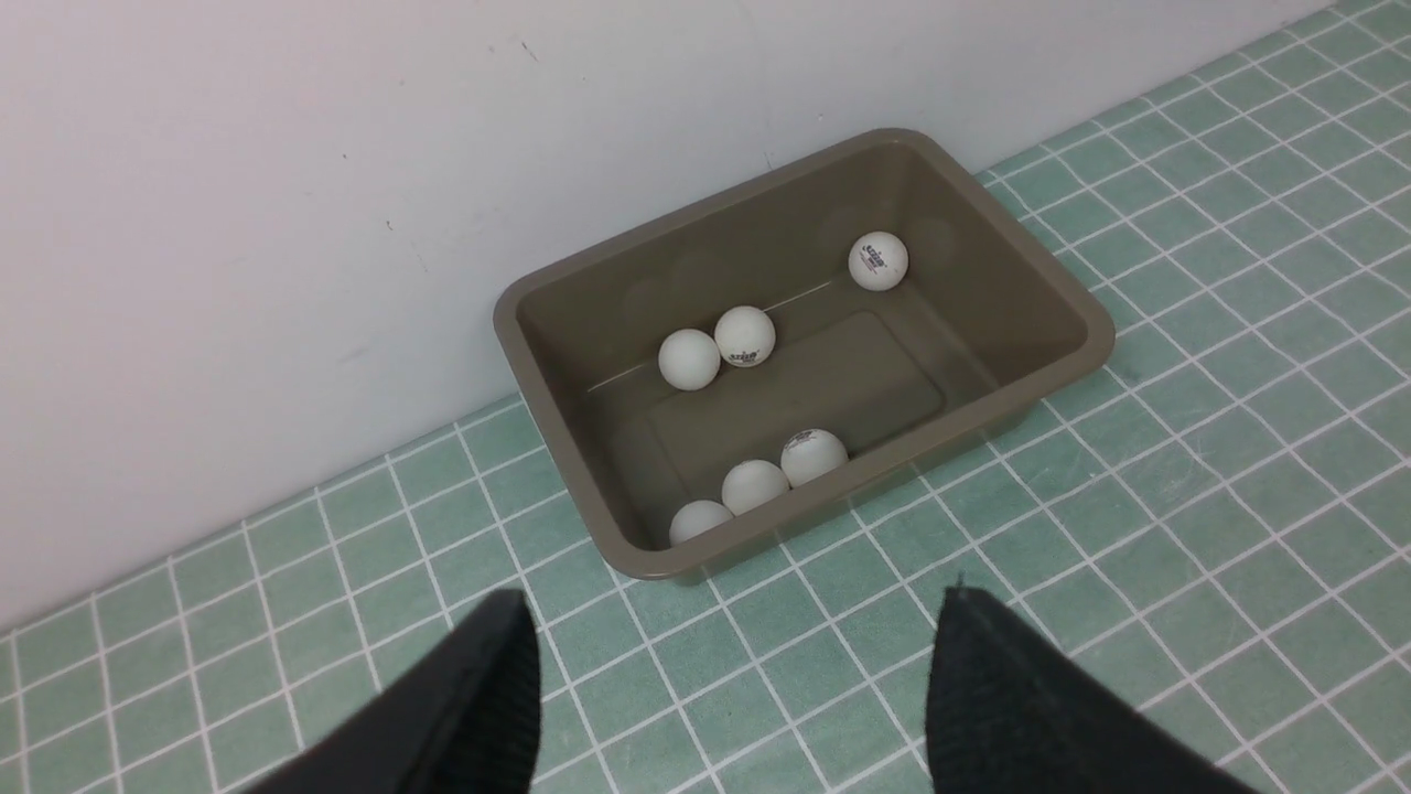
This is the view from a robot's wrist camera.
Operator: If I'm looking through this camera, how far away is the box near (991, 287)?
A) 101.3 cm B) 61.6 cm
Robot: B
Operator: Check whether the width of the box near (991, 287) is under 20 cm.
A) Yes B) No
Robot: B
